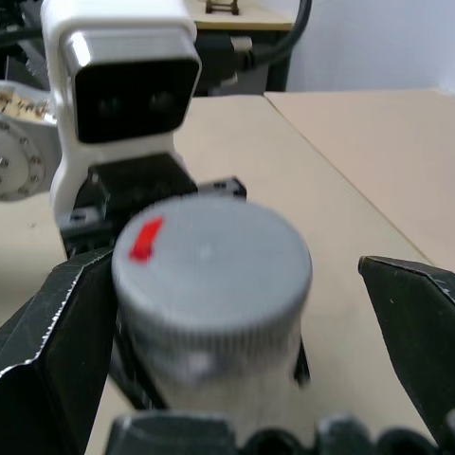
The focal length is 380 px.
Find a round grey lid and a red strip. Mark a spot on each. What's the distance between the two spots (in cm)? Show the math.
Round grey lid: at (209, 267), depth ≈ 8.4 cm
Red strip: at (141, 251), depth ≈ 8.8 cm
Offset across the image ≈ 1.6 cm
Depth offset = 8.8 - 8.4 = 0.4 cm
Distance = √(offset across the image² + depth offset²) = √(1.6² + 0.4²) = 1.6 cm
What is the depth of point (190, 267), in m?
0.08
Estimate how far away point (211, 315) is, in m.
0.07
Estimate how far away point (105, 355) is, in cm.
7.9
